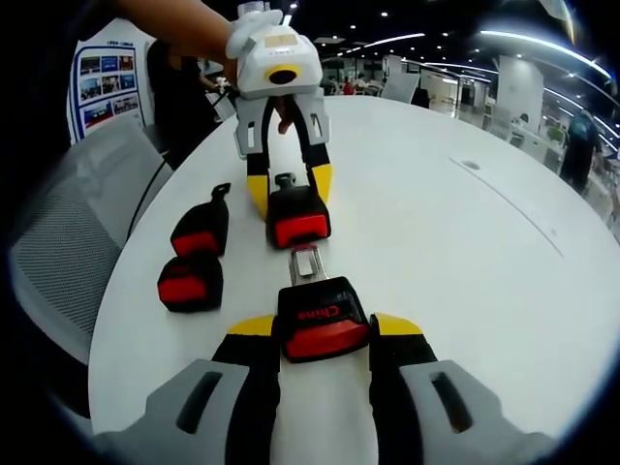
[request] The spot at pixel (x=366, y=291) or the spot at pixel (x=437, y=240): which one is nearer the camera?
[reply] That's the spot at pixel (x=366, y=291).
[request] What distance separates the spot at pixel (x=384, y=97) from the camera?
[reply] Close to 147.4 cm.
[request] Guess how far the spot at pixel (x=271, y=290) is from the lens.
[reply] Its depth is about 14.9 cm.
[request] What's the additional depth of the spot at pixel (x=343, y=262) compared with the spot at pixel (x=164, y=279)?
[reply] The spot at pixel (x=343, y=262) is 4.8 cm farther back.
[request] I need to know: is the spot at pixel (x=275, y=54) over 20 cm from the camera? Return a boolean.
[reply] false
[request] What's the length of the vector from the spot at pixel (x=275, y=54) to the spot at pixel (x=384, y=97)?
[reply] I get 182.4 cm.
